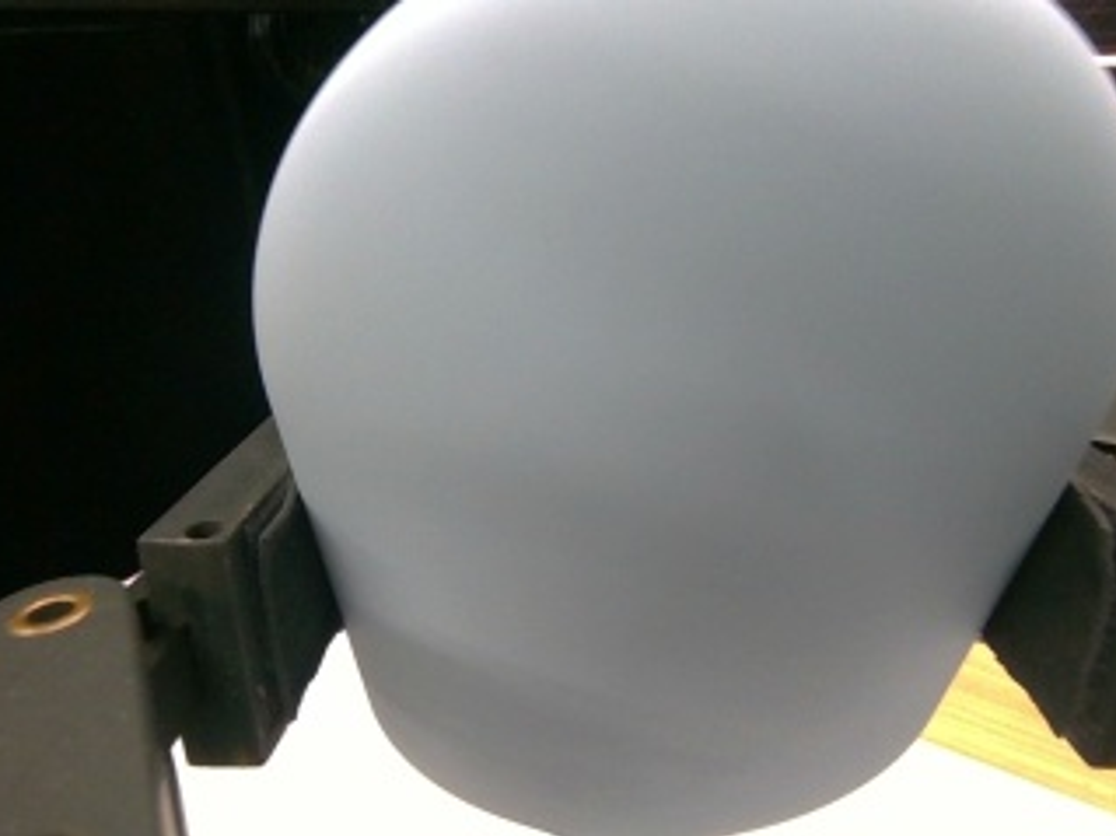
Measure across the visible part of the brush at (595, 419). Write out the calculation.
True span ~ 7.5 cm
Edges: (278, 419), (1100, 419)
Span in pixels = 1100 - 278 = 822 px
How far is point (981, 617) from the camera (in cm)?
8.2
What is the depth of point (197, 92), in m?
1.084
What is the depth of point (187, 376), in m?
1.173
